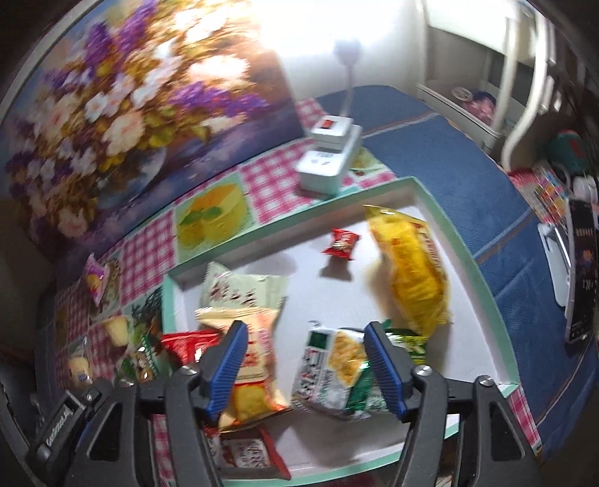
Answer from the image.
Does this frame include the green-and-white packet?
Yes.
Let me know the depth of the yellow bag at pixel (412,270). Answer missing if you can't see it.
15.2 cm.
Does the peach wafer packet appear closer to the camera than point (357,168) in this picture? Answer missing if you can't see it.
Yes.
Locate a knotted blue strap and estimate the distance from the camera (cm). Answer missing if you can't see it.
missing
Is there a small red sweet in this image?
Yes.
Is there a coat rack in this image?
No.
